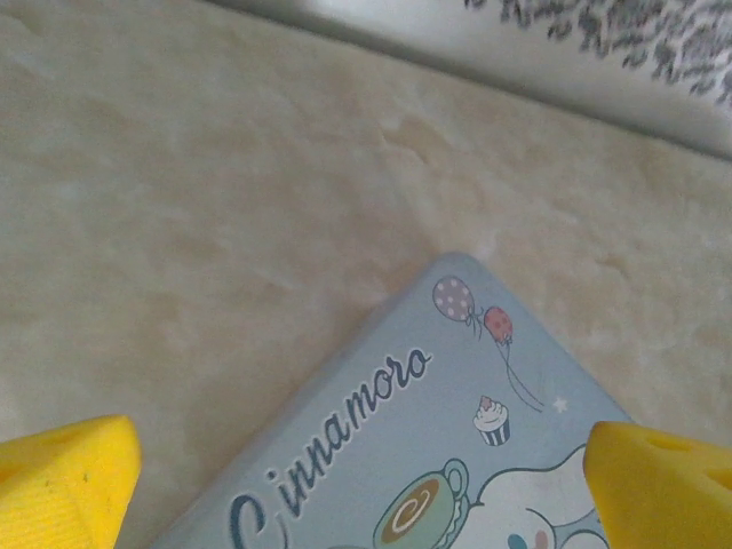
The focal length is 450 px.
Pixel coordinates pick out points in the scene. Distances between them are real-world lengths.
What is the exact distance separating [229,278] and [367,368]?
101 mm

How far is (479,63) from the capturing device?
302 mm

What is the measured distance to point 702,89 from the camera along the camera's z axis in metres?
0.310

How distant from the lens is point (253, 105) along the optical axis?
24.7 centimetres

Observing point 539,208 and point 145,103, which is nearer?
point 145,103

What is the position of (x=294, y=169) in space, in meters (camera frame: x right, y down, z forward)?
(-0.035, -0.059, 0.243)

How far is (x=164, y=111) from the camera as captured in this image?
0.756 ft

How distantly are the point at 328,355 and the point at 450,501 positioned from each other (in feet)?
0.314

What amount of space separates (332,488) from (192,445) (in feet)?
0.287

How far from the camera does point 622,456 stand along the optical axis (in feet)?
0.270

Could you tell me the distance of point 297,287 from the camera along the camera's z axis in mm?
225

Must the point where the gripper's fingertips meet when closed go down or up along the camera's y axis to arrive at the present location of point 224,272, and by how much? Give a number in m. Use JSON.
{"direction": "up", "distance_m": 0.037}

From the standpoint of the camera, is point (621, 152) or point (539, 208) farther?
point (621, 152)

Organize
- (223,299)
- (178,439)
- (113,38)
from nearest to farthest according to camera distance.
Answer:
(178,439)
(223,299)
(113,38)

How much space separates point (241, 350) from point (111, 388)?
56 mm

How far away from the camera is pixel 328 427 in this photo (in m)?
0.136

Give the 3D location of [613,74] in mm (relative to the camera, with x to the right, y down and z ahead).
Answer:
(175, -139, 304)

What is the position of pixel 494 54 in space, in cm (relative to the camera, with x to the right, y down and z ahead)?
(9.0, -14.8, 29.6)

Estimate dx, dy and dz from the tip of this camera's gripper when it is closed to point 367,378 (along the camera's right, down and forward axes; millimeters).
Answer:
(2, -2, 51)

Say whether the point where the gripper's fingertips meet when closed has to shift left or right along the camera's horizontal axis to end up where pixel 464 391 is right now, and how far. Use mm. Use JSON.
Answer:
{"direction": "right", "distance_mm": 36}

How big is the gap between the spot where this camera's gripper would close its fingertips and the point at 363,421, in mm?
47

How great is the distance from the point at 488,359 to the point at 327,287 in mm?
97

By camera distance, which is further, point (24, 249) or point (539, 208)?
point (539, 208)

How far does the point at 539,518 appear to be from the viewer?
5.88 inches

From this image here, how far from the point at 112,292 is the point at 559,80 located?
1.015 feet

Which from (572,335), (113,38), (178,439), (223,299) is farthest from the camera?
(572,335)

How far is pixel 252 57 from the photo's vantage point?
0.838ft
